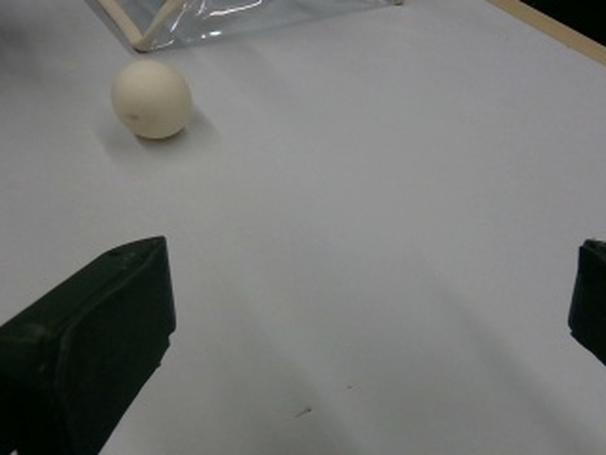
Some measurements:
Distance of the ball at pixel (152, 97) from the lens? 209 mm
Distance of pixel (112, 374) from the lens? 67 mm
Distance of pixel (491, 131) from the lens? 263 mm
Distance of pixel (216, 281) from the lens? 181 mm
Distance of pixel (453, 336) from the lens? 169 mm
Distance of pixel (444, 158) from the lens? 242 mm
